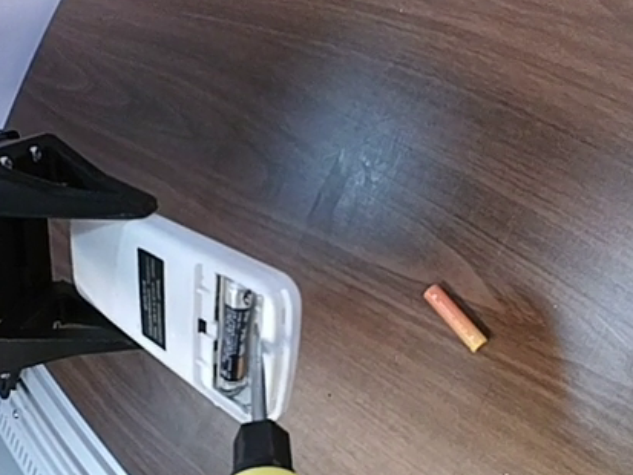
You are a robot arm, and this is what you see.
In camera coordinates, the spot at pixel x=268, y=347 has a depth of 154 millimetres.
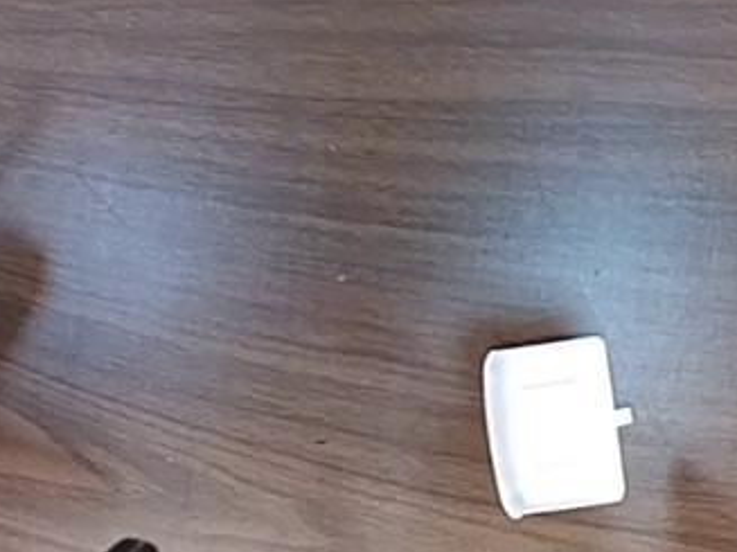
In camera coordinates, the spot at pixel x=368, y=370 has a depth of 229 millimetres.
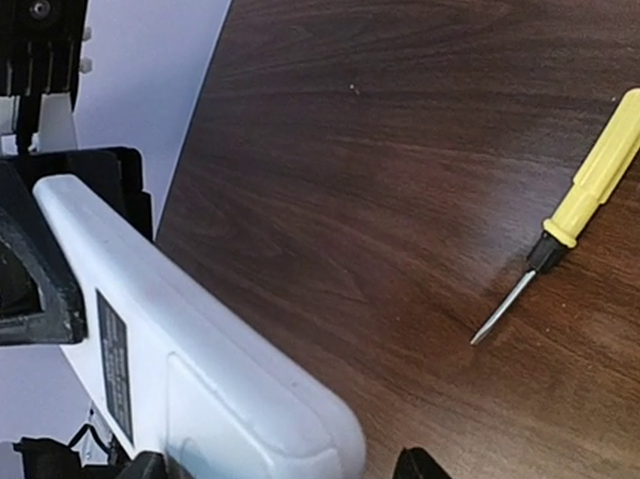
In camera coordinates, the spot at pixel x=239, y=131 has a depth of 483 millimetres.
